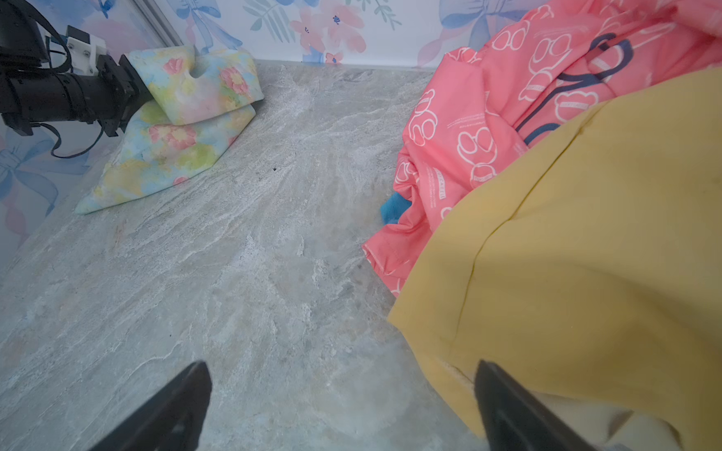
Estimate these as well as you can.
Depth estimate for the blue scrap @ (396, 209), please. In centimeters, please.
32.9 cm

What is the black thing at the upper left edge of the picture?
It looks like a black robotic gripper or arm with cables on it.

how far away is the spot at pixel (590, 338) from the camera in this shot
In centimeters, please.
19.6 cm

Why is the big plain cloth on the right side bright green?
It isn't green; the big plain cloth on the right is a mustard yellow.

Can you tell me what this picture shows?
A grey, marbled-looking surface with a pink patterned fabric and a plain yellow cloth on the right, while a black robotic gripper at the upper left is at a pastel floral cloth, against a flowery backdrop.

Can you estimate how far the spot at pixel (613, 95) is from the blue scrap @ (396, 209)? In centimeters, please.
20.6 cm

